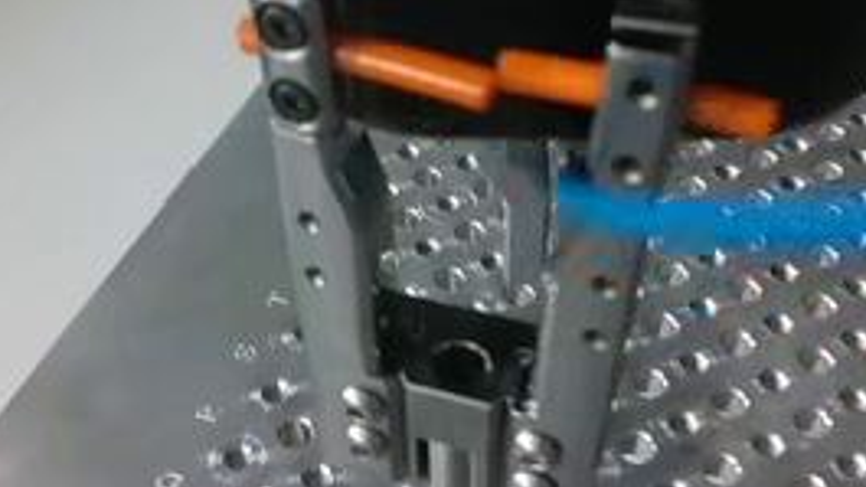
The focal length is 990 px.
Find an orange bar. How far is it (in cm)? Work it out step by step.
Position in the image: (449, 80)
Edge pixels: (339, 48), (496, 93)
Size in the image = √((496 − 339)² + (93 − 48)²) = 163 px
True size ≈ 1.3 cm
Distance = focal length × true size ÷ size in the image = 990 × 1.3 ÷ 163 = 7.9 cm
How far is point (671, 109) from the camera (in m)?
0.069
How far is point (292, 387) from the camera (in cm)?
25.3
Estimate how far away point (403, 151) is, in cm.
32.4
